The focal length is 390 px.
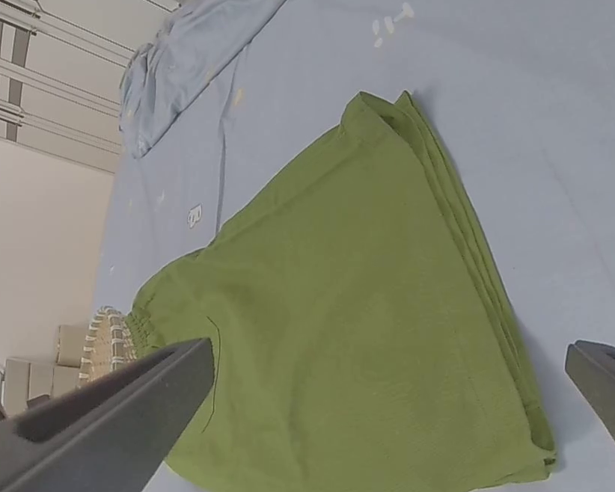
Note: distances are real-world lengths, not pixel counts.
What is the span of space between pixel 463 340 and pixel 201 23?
735 mm

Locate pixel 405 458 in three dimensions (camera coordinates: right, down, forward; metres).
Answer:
(0.048, 0.117, 0.198)

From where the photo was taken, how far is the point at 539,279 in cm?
18.0

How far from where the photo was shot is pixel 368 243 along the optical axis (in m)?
0.27

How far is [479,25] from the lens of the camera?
0.736 feet

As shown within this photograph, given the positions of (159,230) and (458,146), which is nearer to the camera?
(458,146)

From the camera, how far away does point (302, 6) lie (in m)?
0.46

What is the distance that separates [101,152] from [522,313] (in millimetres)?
2432

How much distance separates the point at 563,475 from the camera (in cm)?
15.5

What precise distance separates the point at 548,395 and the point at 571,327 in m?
0.04

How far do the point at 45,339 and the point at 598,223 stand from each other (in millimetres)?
3674

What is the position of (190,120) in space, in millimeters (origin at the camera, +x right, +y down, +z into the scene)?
(-234, -234, 727)

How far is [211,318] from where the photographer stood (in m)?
0.41

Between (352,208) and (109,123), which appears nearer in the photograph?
(352,208)

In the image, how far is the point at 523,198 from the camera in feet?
0.63

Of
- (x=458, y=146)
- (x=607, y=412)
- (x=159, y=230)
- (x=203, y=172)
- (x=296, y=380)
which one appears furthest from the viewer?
(x=159, y=230)

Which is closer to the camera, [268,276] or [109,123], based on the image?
[268,276]

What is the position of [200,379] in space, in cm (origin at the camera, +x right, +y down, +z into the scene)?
(-2.7, 3.4, 10.0)

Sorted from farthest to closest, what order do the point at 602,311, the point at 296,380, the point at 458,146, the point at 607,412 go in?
the point at 296,380
the point at 458,146
the point at 602,311
the point at 607,412

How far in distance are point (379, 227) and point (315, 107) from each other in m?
0.18

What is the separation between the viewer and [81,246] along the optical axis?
2943mm

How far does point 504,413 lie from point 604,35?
21.0 centimetres

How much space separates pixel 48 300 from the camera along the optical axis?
2.92m
